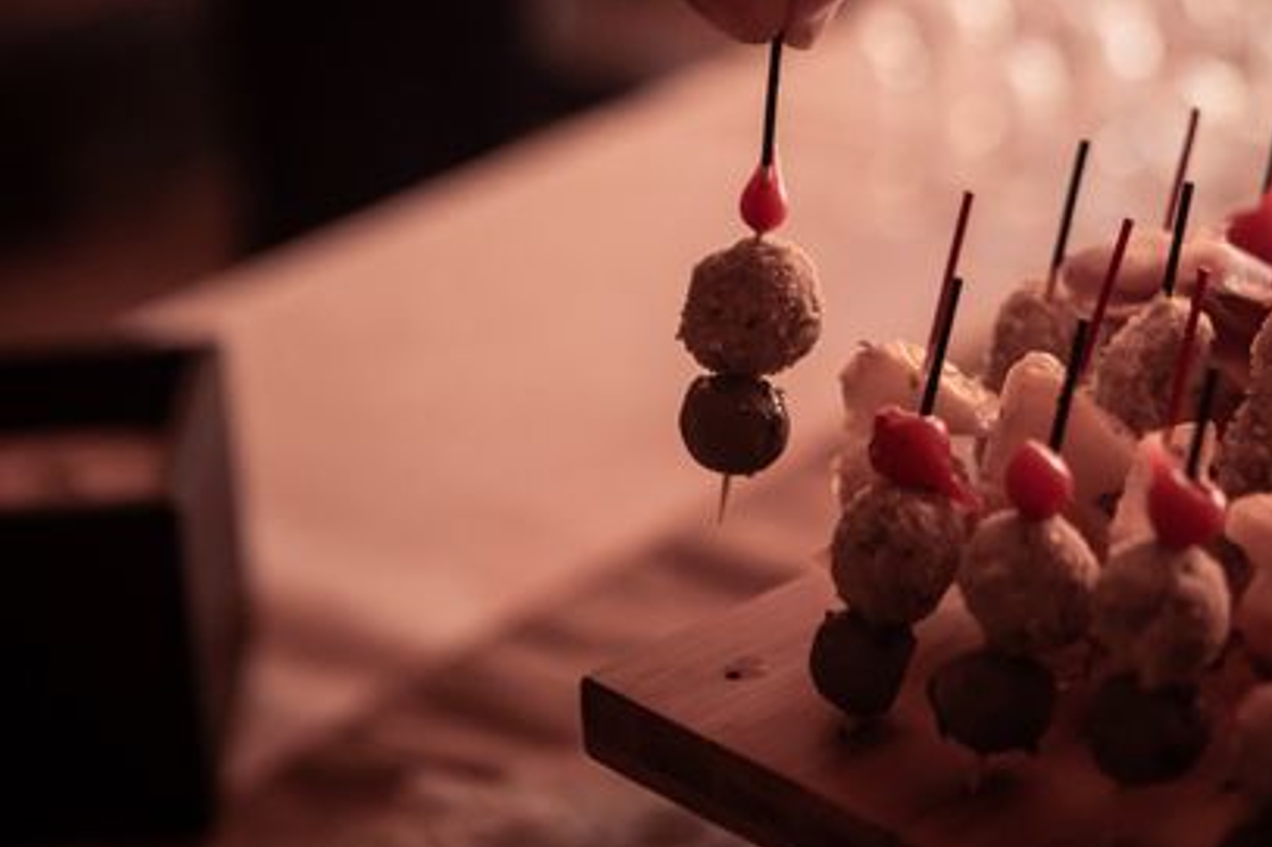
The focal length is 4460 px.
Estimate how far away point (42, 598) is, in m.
1.115
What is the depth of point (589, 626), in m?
1.171
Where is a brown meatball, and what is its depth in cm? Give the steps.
Pixel: (751, 307)
Endpoints: (695, 357), (807, 257)
Size in the image = sqrt((807 - 695)**2 + (357 - 257)**2) = 150 px
Real size ~ 2.9 cm
Depth = focal length * real size / size in the image = 4460 * 2.9 / 150 = 86.2 cm
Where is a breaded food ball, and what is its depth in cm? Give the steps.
Pixel: (1161, 614)
Endpoints: (1148, 542), (1173, 682)
Size in the image = sqrt((1173 - 1148)**2 + (682 - 542)**2) = 142 px
Real size ~ 2.5 cm
Depth = focal length * real size / size in the image = 4460 * 2.5 / 142 = 78.5 cm
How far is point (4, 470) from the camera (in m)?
1.198
